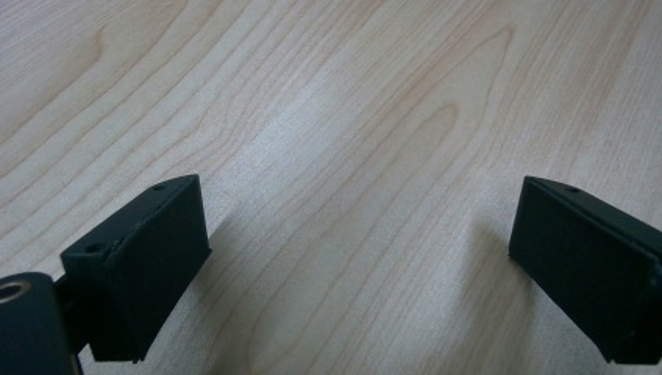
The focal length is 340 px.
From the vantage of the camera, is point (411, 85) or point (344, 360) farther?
point (411, 85)

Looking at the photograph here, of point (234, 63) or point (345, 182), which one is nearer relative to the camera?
point (345, 182)

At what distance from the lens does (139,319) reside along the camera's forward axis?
6.4 centimetres

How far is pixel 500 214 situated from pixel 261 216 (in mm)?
73

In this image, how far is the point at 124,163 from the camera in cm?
11.2

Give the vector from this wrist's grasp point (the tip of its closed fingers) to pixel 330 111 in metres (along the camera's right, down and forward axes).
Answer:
(-0.010, -0.034, 0.006)

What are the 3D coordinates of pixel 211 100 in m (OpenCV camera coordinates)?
(-0.043, -0.031, 0.122)

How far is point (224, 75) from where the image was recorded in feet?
0.42

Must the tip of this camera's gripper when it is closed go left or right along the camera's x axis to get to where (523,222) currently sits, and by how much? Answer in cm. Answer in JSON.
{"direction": "right", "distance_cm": 3.8}

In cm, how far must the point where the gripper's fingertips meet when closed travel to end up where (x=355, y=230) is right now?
1.3

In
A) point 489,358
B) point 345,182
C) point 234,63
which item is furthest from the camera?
point 234,63

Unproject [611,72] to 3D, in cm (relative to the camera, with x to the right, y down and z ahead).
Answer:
(10.6, -4.4, 12.7)

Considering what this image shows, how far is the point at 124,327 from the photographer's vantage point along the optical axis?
0.06 metres

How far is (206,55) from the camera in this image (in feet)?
0.43

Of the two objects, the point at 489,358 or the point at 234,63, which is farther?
the point at 234,63

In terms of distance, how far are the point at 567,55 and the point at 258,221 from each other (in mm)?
133

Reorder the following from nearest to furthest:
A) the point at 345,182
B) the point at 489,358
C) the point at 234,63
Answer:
the point at 489,358 < the point at 345,182 < the point at 234,63

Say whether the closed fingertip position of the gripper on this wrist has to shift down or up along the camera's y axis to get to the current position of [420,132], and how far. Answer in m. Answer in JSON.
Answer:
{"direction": "up", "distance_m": 0.027}

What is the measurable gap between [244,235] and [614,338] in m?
0.09

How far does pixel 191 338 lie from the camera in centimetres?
8.9

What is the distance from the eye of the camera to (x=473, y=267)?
0.316 ft

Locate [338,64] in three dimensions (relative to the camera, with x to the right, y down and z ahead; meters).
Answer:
(0.003, -0.047, 0.129)

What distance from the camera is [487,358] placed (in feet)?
0.28

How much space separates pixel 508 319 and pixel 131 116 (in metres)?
0.14

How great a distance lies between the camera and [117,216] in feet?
0.23

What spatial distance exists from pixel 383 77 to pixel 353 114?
2.1cm

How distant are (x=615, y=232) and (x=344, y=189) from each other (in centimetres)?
6.7
